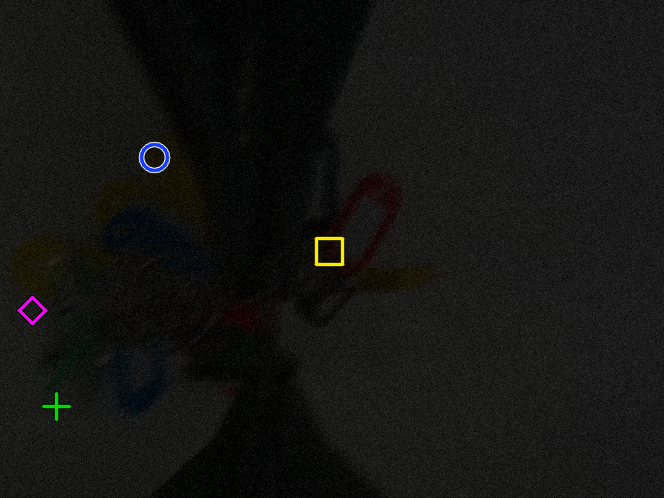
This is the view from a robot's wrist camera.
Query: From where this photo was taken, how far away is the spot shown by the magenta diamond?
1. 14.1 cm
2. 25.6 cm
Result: 2
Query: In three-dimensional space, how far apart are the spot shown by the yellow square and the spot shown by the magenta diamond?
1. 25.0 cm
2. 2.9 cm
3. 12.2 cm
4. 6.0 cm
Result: 3
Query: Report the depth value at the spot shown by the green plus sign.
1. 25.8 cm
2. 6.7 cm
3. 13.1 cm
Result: 1
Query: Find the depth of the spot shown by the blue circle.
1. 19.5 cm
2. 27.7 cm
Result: 2
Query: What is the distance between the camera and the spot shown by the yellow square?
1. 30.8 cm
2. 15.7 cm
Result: 1
